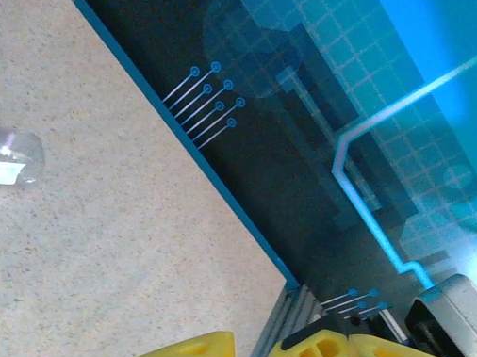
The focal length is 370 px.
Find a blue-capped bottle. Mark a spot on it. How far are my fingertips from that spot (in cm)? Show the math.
Where the fingertips would meet: at (288, 352), depth ~ 9.3 cm
Blue-capped bottle: at (12, 153), depth ~ 37.9 cm
Ahead = object depth - fingertip depth = 37.9 - 9.3 = 28.6 cm
Right of the fingertips ~ -28.5 cm
Down from the fingertips ~ -10.2 cm
Distance = sqrt(ahead**2 + right**2 + down**2) = sqrt(28.6**2 + (-28.5)**2 + (-10.2)**2) = 41.6 cm
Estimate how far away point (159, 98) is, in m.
0.70
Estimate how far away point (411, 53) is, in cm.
54.1
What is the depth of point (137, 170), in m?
0.57
